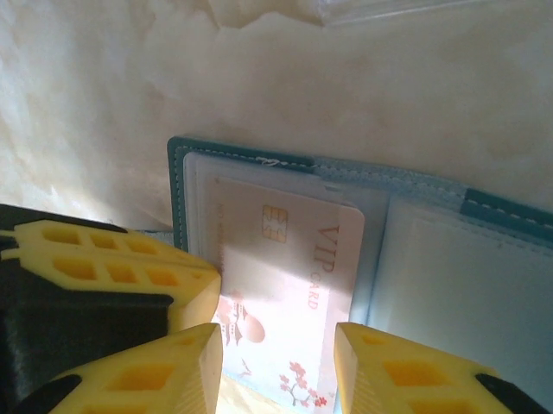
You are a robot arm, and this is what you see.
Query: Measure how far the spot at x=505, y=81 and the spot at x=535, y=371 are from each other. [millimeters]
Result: 75 mm
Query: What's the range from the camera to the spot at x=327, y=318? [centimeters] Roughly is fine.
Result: 11 cm
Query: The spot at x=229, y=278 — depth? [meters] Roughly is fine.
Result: 0.12 m
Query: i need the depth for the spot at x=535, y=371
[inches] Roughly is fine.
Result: 4 in
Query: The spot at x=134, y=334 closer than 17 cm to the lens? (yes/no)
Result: Yes
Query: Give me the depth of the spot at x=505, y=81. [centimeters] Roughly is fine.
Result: 7 cm
